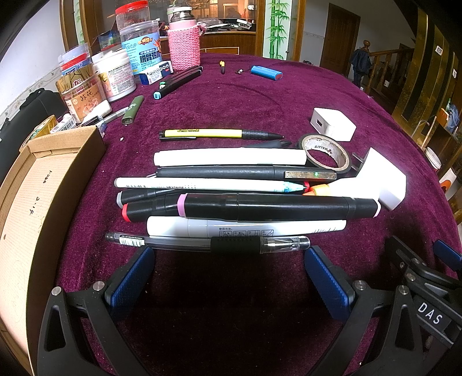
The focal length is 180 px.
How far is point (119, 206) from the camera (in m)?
0.125
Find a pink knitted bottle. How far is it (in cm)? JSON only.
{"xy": [184, 46], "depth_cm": 30.8}
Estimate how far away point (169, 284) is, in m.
0.100
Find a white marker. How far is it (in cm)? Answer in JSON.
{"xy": [245, 227], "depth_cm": 10.7}
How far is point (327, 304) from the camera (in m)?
0.069
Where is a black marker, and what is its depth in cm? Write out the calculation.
Pixel: (260, 206)
Edges: (250, 193), (251, 221)
Span in the image = sqrt((251 - 250)**2 + (221 - 193)**2) = 28 px
Real span ~ 1.7 cm
Distance from the camera = focal length * real span / span in the image = 180 * 1.7 / 28 = 10.9 cm
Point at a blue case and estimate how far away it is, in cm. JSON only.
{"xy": [266, 72], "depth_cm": 31.5}
